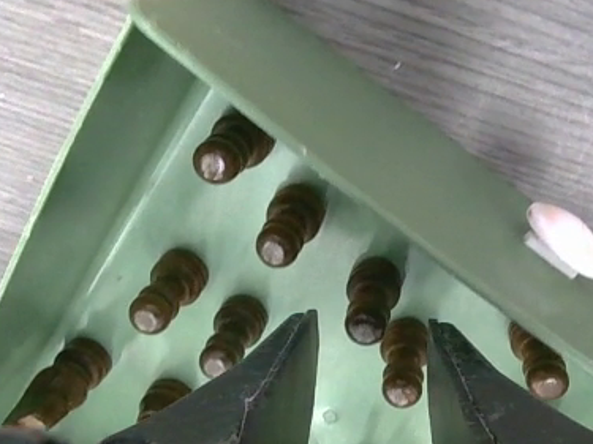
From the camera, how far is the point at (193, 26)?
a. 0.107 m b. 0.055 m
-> a. 0.107 m
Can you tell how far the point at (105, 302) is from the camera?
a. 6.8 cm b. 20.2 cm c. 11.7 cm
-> b. 20.2 cm
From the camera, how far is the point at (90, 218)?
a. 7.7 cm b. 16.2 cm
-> b. 16.2 cm
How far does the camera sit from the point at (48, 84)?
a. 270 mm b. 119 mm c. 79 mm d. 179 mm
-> d. 179 mm
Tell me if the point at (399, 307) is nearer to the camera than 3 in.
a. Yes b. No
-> b. No
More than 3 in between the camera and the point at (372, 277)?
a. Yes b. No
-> a. Yes
